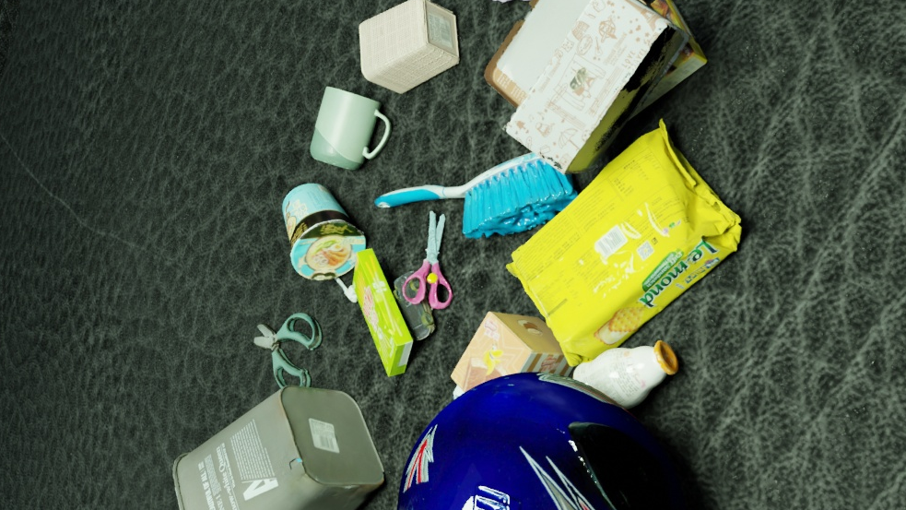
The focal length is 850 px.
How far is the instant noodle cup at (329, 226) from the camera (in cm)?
124.7
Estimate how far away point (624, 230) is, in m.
0.865
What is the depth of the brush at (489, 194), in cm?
106.2
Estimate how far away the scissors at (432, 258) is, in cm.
110.9
